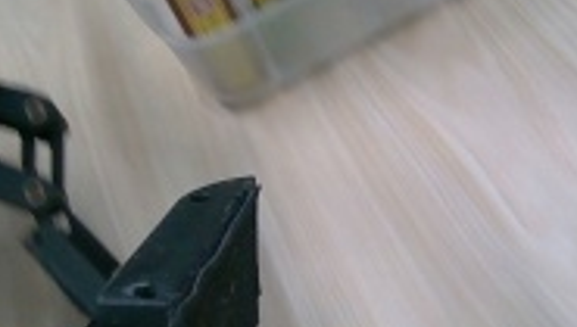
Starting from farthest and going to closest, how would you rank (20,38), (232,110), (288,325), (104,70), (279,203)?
(20,38) → (104,70) → (232,110) → (279,203) → (288,325)

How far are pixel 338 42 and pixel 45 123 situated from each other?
0.510 ft

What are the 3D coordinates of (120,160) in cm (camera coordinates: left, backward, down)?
(7.7, -33.0, -0.1)

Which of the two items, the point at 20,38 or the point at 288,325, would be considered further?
the point at 20,38

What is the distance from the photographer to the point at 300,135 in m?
0.30

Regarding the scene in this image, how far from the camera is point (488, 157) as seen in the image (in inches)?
10.51

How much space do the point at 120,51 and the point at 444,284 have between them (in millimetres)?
227

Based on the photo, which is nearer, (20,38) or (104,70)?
(104,70)

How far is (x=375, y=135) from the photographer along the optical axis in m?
0.29

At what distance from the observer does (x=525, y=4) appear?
31.0 centimetres

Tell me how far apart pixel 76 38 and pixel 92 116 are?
6.7 centimetres

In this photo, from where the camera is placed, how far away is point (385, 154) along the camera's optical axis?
0.28 m

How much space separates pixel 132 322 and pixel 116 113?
292 millimetres

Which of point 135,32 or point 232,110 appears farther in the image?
point 135,32

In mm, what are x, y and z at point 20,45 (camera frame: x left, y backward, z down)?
(152, -411, -68)

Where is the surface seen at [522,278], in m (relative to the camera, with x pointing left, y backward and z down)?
(-0.084, -0.232, 0.041)

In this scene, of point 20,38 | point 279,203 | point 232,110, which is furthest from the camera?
point 20,38

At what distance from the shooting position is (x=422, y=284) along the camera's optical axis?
9.58 inches

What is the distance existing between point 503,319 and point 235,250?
0.17 m

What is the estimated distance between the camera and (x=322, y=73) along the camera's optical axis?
323 mm

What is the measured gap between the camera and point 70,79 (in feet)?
1.24

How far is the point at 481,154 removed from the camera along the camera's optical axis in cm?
26.9

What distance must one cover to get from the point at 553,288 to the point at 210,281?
0.599ft
